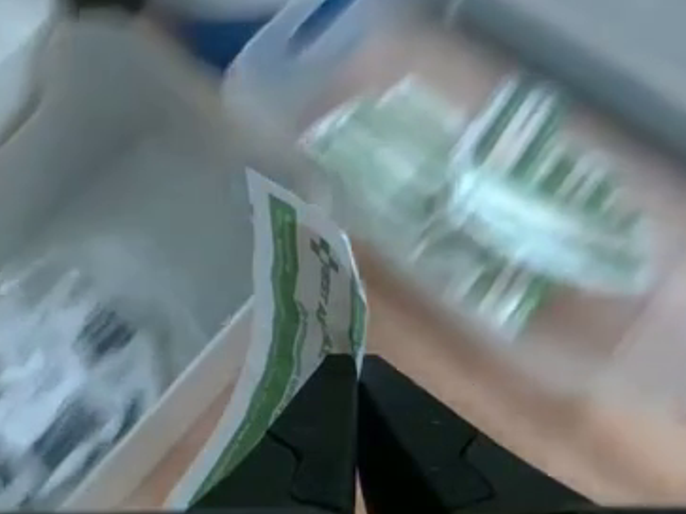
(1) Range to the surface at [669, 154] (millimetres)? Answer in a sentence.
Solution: From the lens, the surface at [669, 154] is about 283 mm away.
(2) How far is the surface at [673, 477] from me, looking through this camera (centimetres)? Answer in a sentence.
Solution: In camera coordinates, the surface at [673, 477] has a depth of 25.2 cm.
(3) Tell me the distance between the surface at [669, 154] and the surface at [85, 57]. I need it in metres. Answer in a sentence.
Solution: The segment joining the surface at [669, 154] and the surface at [85, 57] has a length of 0.256 m.
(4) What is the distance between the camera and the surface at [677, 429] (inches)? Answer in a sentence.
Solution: The surface at [677, 429] lies at roughly 10.1 in from the camera.
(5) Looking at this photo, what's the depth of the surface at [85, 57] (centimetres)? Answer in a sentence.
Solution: In this image, the depth of the surface at [85, 57] is roughly 24.6 cm.
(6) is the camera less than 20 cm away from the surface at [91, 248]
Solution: no
